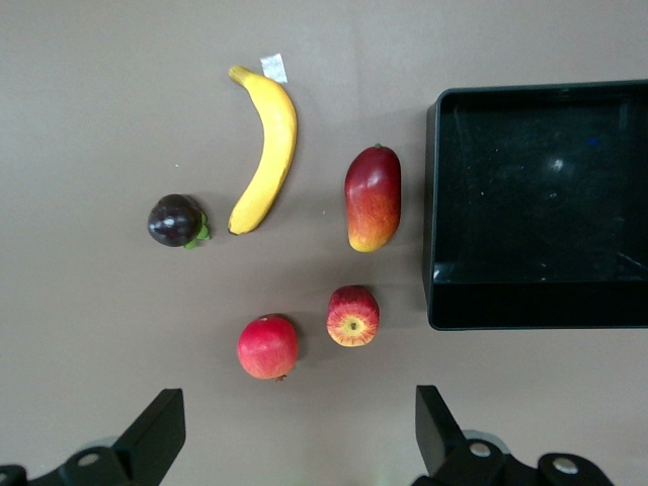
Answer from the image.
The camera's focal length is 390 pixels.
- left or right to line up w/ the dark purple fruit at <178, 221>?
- I'd say left.
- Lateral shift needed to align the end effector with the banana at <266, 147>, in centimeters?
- For the banana at <266, 147>: 5.6 cm to the left.
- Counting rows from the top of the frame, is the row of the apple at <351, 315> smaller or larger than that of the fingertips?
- The row number is smaller for the apple at <351, 315>.
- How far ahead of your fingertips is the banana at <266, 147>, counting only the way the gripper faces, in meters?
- Estimated 0.279 m.
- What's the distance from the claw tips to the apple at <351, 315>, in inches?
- The fingertips are 11.8 in from the apple at <351, 315>.
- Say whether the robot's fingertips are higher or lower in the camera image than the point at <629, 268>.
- In the camera image, the robot's fingertips appear lower than the point at <629, 268>.
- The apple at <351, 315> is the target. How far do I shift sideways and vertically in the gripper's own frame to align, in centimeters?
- Aligning the claw with the apple at <351, 315> in the gripper frame takes 3.9 cm to the right and 4.3 cm down.
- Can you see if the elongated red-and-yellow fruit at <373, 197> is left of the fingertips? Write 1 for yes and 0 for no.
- 0
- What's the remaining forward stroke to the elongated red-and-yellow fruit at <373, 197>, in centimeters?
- That'd be 26.5 cm.
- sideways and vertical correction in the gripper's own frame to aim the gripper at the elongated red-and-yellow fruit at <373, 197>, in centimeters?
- Aligning the claw with the elongated red-and-yellow fruit at <373, 197> in the gripper's frame takes 5.9 cm to the right and 9.2 cm up.
